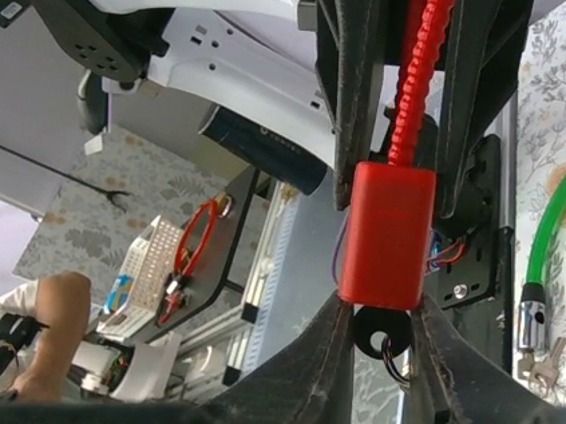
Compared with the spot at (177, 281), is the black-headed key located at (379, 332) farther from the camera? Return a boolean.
false

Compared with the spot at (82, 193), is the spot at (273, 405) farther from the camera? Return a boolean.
false

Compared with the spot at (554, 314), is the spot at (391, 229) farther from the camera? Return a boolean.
false

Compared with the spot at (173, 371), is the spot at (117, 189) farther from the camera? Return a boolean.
true

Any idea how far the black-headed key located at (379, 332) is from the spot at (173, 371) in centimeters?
Somewhere around 103.6 cm.

